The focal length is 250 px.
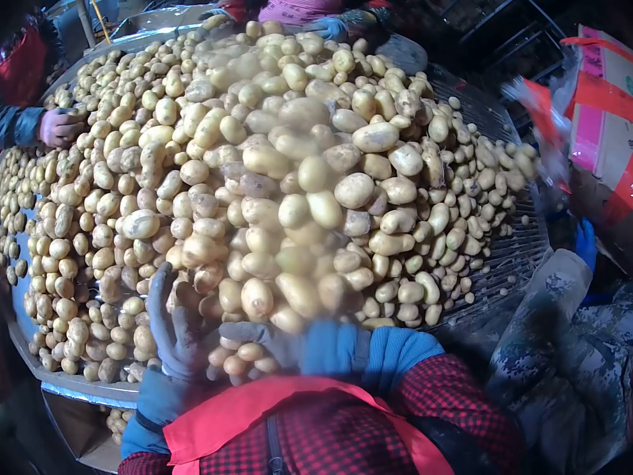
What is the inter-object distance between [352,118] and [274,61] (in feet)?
0.74

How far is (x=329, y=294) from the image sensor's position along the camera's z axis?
33.4 centimetres

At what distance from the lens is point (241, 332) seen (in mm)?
295

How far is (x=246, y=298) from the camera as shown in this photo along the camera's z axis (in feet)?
1.02

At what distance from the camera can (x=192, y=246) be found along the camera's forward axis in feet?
0.97

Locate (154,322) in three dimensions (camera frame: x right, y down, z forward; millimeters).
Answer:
(-217, 112, 258)

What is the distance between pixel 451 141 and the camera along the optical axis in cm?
42.7

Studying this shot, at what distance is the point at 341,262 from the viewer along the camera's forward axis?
1.154ft

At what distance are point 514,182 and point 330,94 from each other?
0.52 m

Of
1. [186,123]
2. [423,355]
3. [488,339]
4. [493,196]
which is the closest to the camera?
[423,355]

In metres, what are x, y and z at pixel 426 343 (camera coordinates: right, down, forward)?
(0.167, 0.160, 0.318)

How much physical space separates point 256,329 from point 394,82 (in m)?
0.51

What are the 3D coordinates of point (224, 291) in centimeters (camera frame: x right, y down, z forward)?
(-13.2, 7.8, 32.8)

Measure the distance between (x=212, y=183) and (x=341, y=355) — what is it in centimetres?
34.8

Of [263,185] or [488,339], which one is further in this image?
[488,339]

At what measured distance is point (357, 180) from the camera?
0.33 m

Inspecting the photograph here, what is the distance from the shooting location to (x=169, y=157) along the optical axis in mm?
358

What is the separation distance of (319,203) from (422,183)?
21.6cm

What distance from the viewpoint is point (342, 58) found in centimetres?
37.3

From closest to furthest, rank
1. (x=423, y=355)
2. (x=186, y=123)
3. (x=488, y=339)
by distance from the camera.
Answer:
(x=423, y=355)
(x=186, y=123)
(x=488, y=339)

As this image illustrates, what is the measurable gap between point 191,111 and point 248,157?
0.525 ft

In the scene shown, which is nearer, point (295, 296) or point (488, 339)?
point (295, 296)

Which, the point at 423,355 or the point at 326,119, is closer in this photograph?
the point at 423,355
